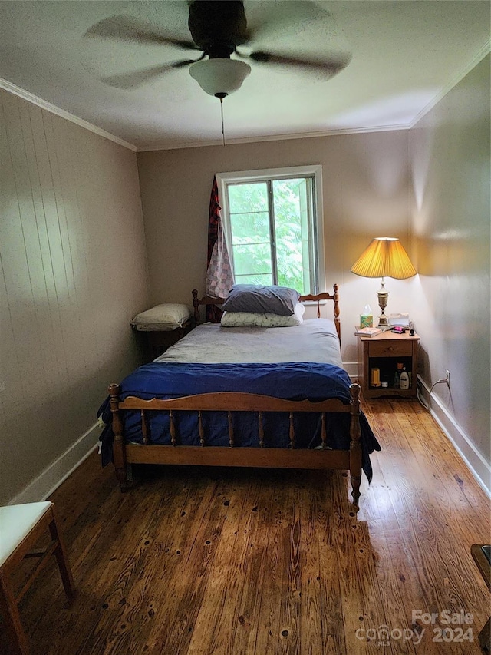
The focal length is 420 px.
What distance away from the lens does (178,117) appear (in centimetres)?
314

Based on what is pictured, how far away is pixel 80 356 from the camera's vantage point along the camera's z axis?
2.98m

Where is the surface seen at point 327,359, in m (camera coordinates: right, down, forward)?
(0.53, 0.21, 2.67)

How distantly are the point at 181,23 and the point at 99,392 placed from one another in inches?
96.8

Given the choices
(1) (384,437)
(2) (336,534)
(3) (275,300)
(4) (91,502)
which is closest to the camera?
(2) (336,534)

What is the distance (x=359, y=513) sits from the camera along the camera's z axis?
2197 millimetres

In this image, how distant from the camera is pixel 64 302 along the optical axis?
2.81m

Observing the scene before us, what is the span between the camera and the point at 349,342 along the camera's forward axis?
4.13 metres

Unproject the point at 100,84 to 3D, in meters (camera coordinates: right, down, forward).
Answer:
(-0.83, -1.40, 2.41)

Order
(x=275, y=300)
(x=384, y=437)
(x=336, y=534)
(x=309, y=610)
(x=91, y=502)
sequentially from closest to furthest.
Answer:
(x=309, y=610) → (x=336, y=534) → (x=91, y=502) → (x=384, y=437) → (x=275, y=300)

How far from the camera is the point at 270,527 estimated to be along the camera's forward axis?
2.12 metres

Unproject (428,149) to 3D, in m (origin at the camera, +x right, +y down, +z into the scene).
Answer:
(1.41, -1.37, 3.21)

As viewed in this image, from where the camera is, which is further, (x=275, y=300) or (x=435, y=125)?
(x=275, y=300)

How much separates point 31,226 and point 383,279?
2.96m

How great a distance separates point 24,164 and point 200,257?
6.37 feet

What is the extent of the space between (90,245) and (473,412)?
2.87m

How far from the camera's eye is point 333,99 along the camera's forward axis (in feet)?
9.50

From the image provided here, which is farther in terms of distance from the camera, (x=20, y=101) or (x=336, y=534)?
(x=20, y=101)

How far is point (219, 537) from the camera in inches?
81.4

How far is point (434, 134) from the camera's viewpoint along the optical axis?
3.05 meters

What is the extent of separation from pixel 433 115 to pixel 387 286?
4.86 ft

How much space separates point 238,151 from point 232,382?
2.55 metres

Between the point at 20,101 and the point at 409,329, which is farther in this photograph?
the point at 409,329
